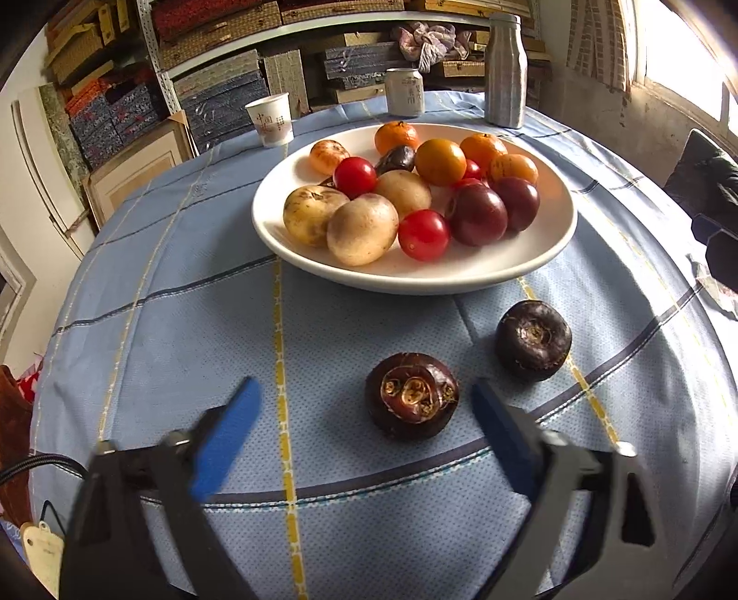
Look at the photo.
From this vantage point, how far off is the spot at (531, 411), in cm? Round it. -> approx. 11 cm
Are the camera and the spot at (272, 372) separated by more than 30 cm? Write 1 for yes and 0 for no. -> 0
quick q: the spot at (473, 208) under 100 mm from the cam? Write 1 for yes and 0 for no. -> 0
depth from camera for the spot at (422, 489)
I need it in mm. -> approx. 102 mm
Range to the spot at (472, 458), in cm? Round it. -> approx. 11 cm
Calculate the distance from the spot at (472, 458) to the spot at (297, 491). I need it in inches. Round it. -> approx. 3 in
